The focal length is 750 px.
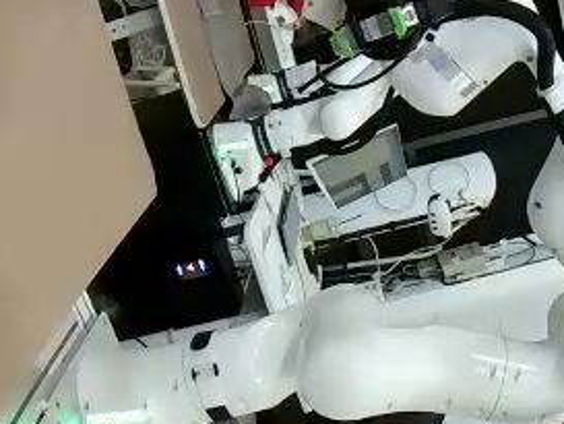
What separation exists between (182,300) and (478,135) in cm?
272.1

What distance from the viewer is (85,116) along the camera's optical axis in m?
0.835

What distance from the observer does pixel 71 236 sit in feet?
2.378

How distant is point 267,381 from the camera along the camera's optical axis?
0.884m

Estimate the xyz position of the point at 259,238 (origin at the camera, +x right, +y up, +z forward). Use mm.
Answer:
(-66, -75, 2115)

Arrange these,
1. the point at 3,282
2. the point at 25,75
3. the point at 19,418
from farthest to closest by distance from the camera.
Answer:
the point at 19,418 > the point at 25,75 > the point at 3,282

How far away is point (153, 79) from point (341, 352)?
92.11 inches

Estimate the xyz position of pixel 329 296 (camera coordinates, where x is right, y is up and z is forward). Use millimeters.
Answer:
(59, -106, 937)

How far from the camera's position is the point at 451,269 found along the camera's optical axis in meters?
4.896

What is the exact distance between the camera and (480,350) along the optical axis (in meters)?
0.847

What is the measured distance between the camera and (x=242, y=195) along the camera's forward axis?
81.25 inches

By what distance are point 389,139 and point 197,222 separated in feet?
3.597

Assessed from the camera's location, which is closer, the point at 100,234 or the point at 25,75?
the point at 25,75

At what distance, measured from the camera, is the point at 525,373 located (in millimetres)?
838

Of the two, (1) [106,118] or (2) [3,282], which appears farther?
(1) [106,118]

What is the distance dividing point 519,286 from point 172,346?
4.015 meters

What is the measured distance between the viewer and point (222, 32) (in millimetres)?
2347

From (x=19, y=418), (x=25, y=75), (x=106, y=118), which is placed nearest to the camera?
(x=25, y=75)

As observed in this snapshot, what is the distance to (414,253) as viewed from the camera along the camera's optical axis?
483.2 centimetres

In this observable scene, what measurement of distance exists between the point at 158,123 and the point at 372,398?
4.413 ft

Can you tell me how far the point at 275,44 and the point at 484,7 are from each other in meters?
3.073

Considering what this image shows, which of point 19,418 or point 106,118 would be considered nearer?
point 19,418

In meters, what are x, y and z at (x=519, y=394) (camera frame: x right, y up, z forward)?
(0.280, -0.217, 0.839)
